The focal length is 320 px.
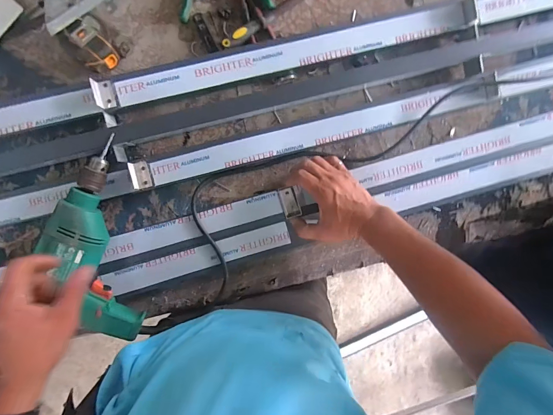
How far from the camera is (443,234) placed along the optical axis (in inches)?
22.80

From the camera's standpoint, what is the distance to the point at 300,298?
565 mm

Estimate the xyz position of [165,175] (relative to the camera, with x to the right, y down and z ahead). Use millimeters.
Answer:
(-178, -51, 507)

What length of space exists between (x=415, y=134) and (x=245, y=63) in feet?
1.028

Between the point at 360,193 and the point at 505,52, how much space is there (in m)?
0.384

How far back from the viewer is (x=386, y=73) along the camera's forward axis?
0.555 m

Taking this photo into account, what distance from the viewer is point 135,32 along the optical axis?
512mm

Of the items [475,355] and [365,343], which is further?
[365,343]

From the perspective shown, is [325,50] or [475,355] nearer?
[475,355]

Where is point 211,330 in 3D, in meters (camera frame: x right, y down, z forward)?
(-0.091, 0.171, 0.443)

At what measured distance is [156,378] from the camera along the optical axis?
1.133ft

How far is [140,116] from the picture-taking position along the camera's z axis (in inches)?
20.48

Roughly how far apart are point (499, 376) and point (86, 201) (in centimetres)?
52.2

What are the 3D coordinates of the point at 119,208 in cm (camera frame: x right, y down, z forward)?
(-26.0, 0.1, 52.4)

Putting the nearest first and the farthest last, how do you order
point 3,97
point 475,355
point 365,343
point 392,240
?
point 475,355, point 392,240, point 3,97, point 365,343

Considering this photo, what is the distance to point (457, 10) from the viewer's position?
529 mm

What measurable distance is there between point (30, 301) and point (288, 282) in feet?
1.188

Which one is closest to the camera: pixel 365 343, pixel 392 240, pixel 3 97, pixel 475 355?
pixel 475 355

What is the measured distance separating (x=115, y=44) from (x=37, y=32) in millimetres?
144

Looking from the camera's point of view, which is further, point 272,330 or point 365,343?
point 365,343

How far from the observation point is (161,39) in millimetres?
519

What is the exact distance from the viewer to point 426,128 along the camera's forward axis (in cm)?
56.9

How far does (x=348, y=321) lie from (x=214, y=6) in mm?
1241
